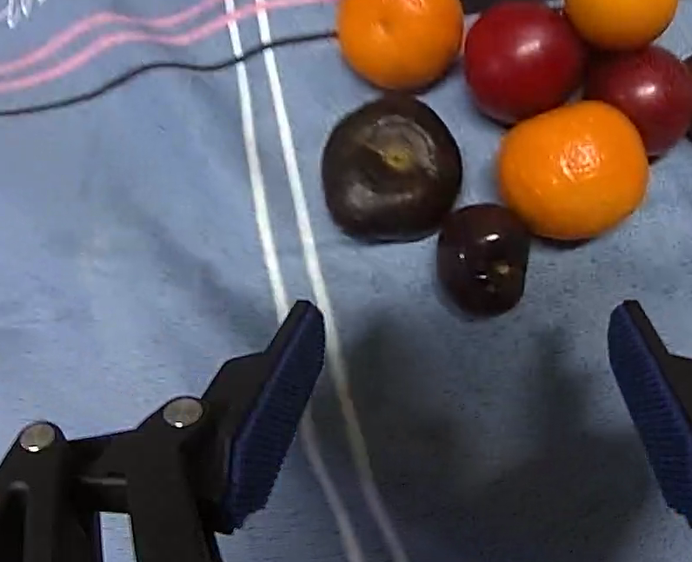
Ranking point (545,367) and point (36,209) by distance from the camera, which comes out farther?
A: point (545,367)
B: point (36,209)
B
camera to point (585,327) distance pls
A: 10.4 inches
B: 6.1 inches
B
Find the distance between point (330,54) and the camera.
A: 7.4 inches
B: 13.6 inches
A
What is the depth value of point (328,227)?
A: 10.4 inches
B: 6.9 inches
B
